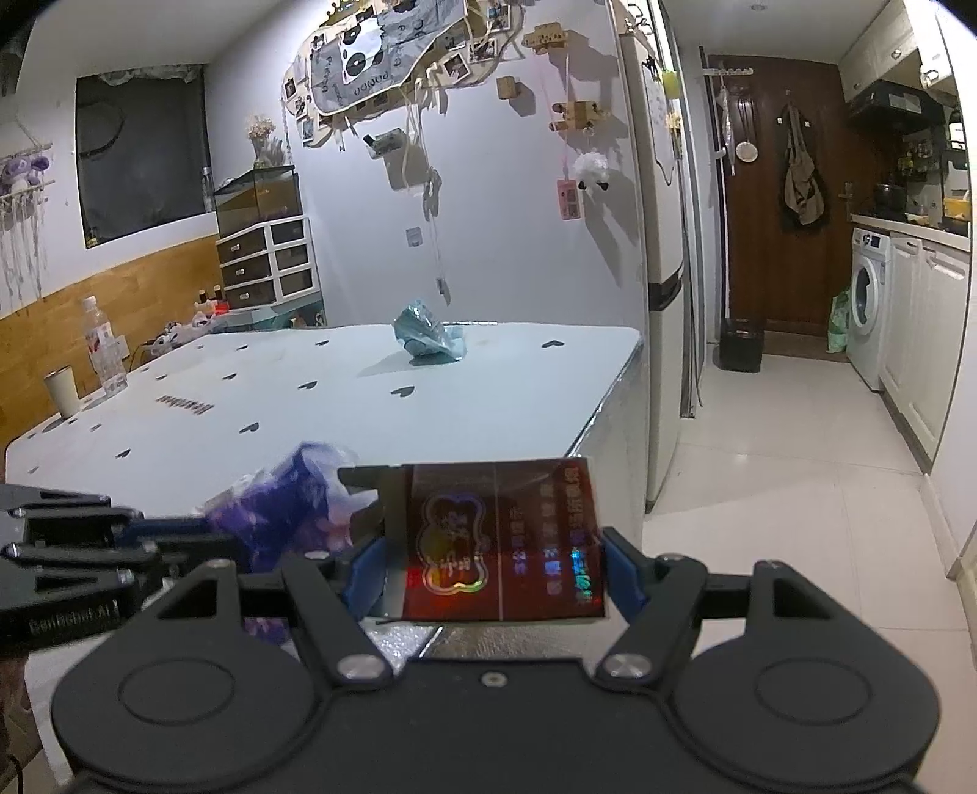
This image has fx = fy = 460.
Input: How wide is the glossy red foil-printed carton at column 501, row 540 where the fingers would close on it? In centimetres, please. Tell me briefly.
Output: Probably around 5.7 cm.
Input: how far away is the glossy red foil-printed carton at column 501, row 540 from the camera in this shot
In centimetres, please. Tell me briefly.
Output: The camera is 11.9 cm from the glossy red foil-printed carton at column 501, row 540.
